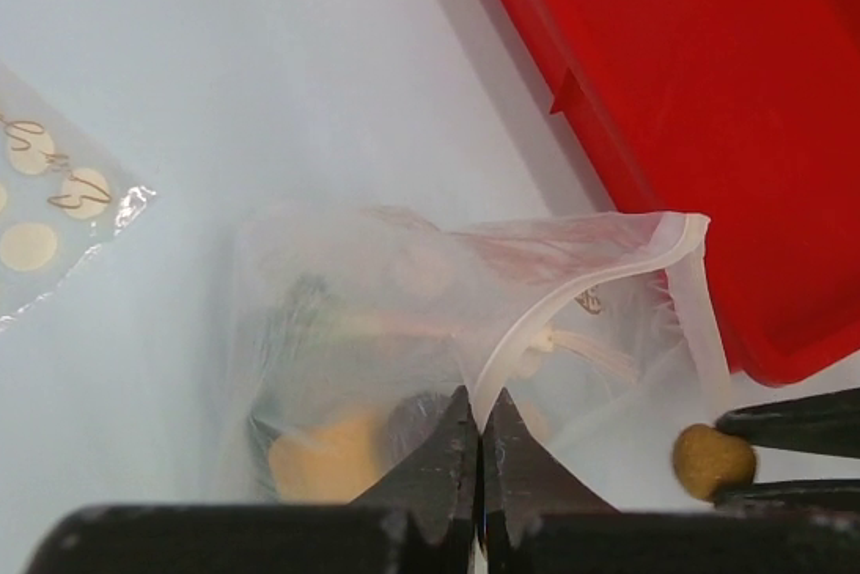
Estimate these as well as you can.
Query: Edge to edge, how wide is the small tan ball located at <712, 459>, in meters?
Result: I'd estimate 0.022m.
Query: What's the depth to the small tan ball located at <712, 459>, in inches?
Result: Close to 6.4in.
